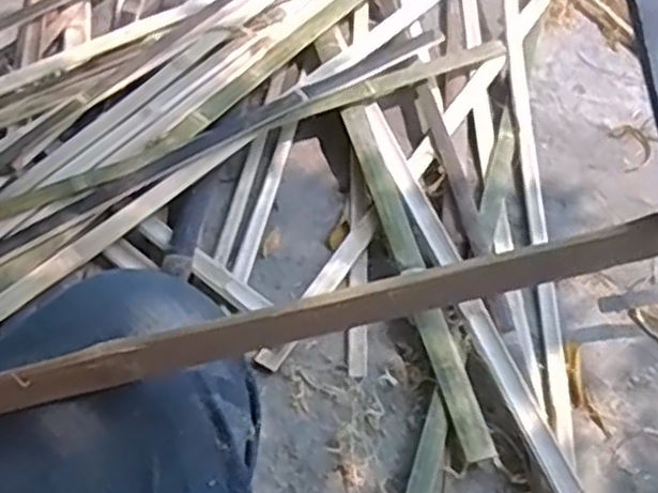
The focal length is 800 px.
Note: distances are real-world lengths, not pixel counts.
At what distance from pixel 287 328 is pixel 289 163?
0.672m

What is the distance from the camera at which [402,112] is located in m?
1.107

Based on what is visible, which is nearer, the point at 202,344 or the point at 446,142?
the point at 202,344

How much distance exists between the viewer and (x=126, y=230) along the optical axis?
947mm

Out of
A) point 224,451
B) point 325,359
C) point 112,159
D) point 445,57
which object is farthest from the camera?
point 445,57

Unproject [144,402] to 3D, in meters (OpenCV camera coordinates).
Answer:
(-0.098, 0.083, 0.429)

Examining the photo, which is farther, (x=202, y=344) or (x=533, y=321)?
(x=533, y=321)

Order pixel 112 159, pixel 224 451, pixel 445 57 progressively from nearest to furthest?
pixel 224 451 < pixel 112 159 < pixel 445 57

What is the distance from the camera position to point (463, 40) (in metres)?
1.188

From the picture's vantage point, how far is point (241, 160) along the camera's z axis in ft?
3.454

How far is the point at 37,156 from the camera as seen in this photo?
988 millimetres

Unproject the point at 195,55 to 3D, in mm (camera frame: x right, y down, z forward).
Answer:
(-181, -259, 1087)

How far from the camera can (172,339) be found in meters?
0.401

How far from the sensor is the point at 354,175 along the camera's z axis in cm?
105.9

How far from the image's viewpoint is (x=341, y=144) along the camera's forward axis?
3.544ft

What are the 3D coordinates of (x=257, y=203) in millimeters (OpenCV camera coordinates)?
(-91, -54, 1020)

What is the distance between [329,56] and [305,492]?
623mm

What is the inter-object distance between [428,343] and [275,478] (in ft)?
0.717

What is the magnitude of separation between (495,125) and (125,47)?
52.4 cm

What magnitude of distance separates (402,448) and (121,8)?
78.7 centimetres

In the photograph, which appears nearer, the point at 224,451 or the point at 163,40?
the point at 224,451

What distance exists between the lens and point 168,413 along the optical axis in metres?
0.433

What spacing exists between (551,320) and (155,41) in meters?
0.647
